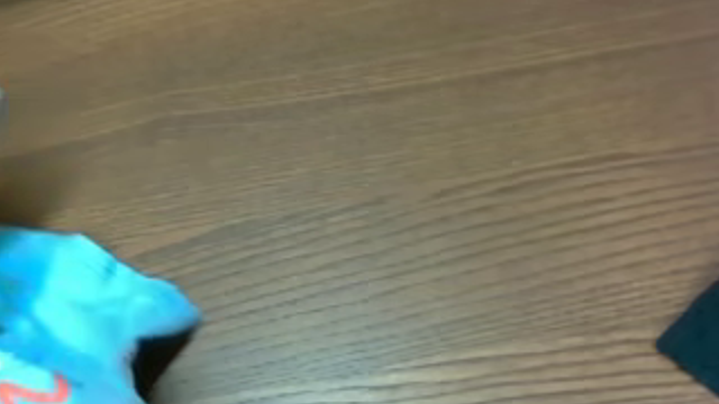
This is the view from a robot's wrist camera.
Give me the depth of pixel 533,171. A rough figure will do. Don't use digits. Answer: Five hundred thirty-five millimetres
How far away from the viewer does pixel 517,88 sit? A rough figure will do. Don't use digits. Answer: Five hundred seventy millimetres
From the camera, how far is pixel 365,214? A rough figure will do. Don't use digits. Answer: Five hundred fourteen millimetres
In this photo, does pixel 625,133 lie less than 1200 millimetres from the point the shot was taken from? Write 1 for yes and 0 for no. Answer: 1
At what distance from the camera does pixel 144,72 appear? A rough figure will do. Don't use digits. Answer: Five hundred sixty-nine millimetres
